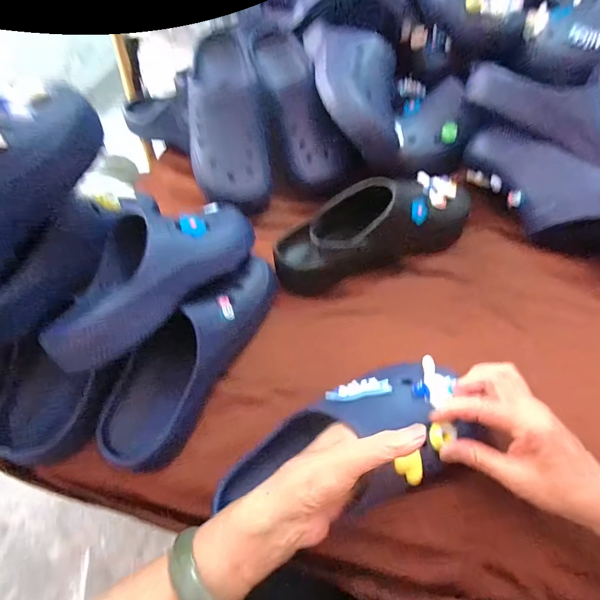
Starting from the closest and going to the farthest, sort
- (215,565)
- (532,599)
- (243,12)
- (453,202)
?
(215,565) → (532,599) → (453,202) → (243,12)

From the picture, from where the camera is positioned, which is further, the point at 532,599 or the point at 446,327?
the point at 446,327

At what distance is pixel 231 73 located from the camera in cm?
56.5

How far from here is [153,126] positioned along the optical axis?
0.63 metres

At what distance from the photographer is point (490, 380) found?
0.31 meters

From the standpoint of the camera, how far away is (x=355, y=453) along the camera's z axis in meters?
0.25

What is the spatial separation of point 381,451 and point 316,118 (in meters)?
0.46

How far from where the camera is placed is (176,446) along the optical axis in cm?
34.9

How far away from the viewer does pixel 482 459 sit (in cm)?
28.6

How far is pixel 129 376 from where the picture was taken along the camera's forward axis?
366mm

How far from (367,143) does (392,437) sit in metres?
0.40

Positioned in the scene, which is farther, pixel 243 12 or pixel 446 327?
pixel 243 12

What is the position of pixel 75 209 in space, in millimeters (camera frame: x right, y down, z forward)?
(-204, -82, 328)

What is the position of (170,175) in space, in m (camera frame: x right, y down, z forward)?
(-0.215, -0.206, 0.597)

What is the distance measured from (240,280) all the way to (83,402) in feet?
0.65

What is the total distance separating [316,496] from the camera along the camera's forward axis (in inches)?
9.46

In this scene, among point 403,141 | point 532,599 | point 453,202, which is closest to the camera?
point 532,599

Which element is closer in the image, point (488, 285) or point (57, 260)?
point (57, 260)

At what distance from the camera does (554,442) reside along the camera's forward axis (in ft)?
0.86

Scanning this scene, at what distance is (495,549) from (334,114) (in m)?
0.51

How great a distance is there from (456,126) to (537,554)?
549mm

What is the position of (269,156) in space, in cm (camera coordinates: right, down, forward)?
(-4.5, -21.4, 53.7)

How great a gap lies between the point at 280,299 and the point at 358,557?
0.28m
